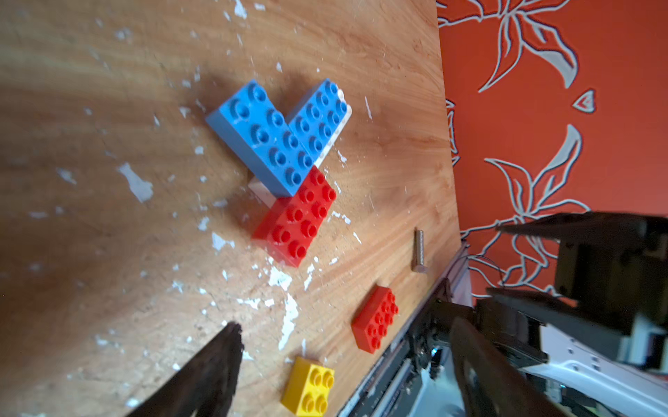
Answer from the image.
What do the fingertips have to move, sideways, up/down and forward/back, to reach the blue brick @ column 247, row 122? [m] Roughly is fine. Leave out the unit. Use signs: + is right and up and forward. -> (-0.05, +0.07, +0.07)
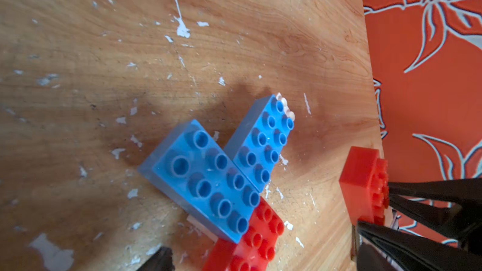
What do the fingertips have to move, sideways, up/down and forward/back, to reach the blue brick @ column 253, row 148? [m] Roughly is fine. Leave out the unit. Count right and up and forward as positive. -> (+0.00, +0.02, +0.05)
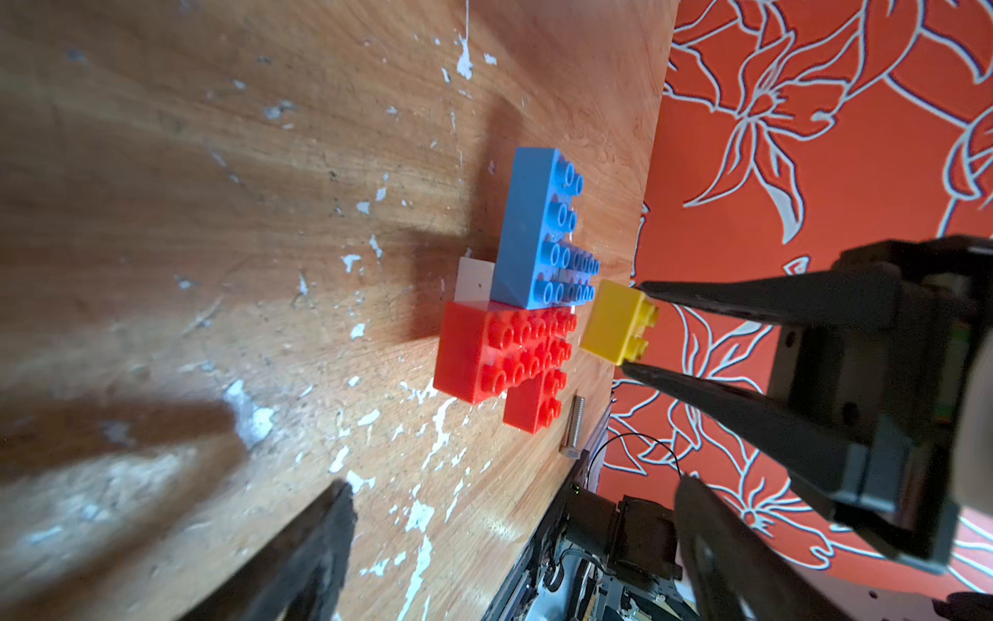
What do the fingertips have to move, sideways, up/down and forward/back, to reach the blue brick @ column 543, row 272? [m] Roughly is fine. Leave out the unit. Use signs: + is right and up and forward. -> (+0.02, +0.03, +0.08)
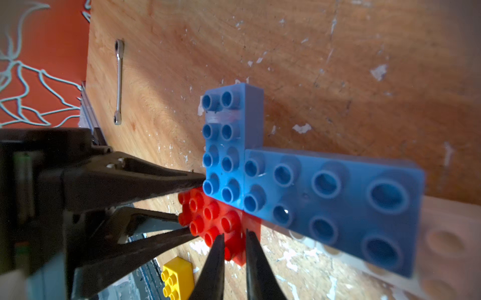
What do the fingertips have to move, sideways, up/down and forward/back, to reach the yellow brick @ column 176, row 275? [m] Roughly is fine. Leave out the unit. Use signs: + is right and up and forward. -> (-0.07, -0.11, +0.04)
